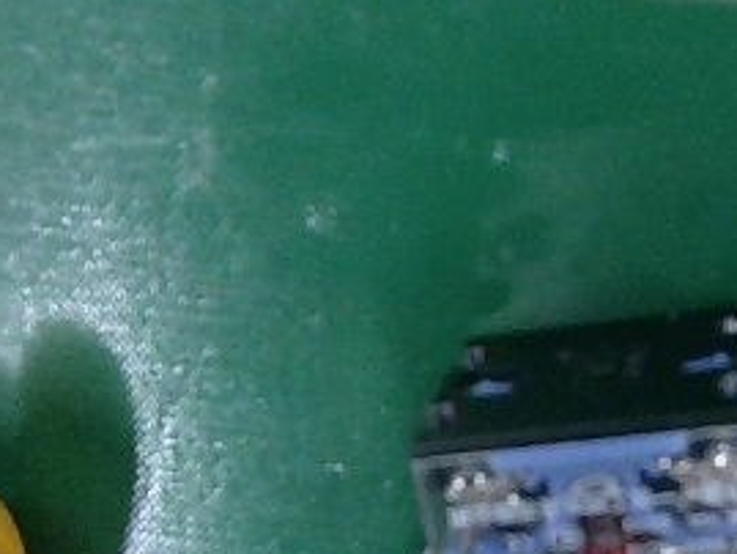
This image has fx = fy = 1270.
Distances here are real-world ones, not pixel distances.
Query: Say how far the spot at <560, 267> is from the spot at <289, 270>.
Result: 29 mm
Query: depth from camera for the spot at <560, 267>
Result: 131 mm
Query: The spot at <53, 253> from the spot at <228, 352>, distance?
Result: 21 mm
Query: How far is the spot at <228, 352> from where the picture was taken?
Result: 142 mm
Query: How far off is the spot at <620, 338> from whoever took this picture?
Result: 131 mm
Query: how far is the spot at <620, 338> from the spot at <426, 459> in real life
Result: 24 mm
